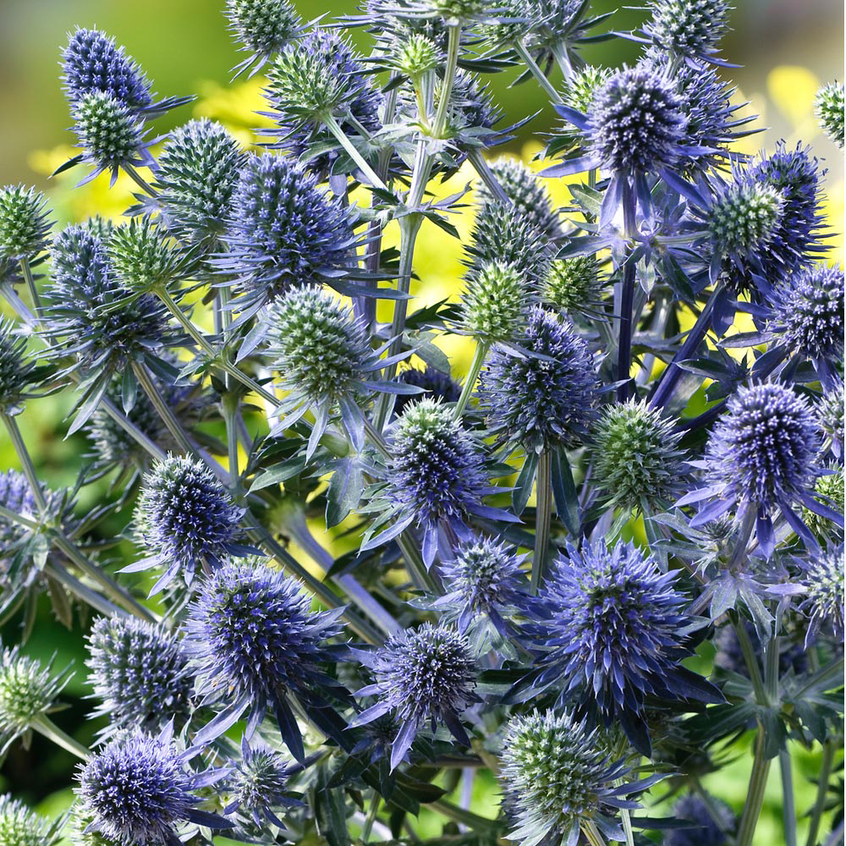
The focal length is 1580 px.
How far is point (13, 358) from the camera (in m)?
0.318
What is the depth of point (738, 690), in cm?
31.6
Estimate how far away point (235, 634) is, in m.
0.267
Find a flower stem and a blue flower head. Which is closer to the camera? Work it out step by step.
Flower stem: pixel (541, 519), depth ≈ 28.5 cm
Blue flower head: pixel (614, 634), depth ≈ 25.6 cm
Depths: 25.6 < 28.5
Closer: blue flower head
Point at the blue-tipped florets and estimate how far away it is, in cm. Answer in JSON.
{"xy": [541, 387], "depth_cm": 27.4}
